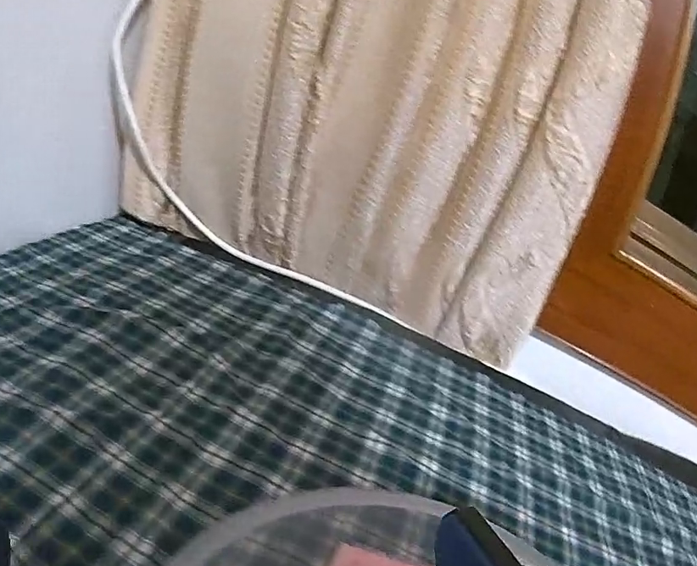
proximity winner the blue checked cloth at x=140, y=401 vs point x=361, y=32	The blue checked cloth at x=140, y=401
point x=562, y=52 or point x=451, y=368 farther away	Point x=451, y=368
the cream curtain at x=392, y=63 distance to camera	16 inches
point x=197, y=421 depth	11 inches
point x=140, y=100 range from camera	18 inches
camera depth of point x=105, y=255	17 inches
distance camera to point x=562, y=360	20 inches
